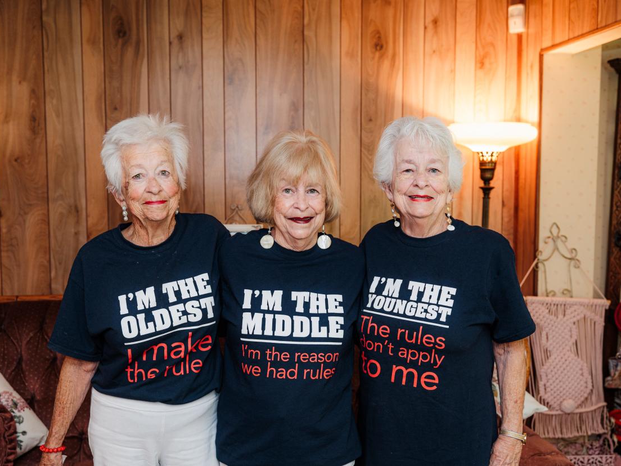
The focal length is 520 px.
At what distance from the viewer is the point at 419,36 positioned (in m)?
2.70

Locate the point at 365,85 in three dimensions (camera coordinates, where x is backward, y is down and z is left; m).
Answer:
(-2.67, -0.75, -0.28)

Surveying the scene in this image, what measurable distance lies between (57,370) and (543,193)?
2394mm

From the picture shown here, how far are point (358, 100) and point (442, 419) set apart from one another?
177 cm

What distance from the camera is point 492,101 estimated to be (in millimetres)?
2766

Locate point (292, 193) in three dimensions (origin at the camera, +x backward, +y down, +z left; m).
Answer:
(-1.43, -0.11, 0.05)

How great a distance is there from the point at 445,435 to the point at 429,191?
2.06 feet

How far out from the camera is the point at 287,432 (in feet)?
4.31

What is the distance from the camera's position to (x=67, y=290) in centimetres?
137

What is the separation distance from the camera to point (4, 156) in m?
2.43

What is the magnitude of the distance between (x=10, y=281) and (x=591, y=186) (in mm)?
2912

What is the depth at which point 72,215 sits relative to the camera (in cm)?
250

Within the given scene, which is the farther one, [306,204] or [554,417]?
[554,417]

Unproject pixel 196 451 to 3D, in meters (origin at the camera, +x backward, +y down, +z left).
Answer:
(-1.37, 0.58, 0.30)

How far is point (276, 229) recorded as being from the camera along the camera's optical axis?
1.49m

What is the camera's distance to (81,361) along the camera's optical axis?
1.40 meters

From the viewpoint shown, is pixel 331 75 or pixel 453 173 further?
pixel 331 75

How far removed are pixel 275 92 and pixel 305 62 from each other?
0.21 metres

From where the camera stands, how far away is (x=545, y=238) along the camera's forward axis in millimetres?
2701

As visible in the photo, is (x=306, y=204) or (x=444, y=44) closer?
(x=306, y=204)

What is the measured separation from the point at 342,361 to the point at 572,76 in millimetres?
2051
